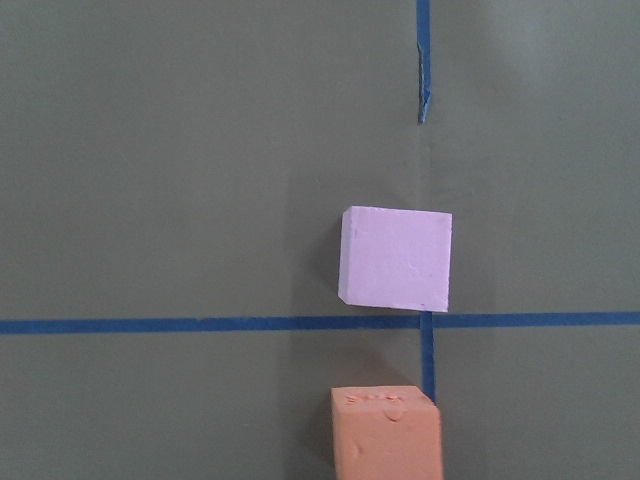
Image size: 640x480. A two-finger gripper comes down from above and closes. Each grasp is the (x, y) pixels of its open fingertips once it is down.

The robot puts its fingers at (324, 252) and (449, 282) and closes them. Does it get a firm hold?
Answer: Yes

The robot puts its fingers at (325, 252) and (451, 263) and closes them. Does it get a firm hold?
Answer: Yes

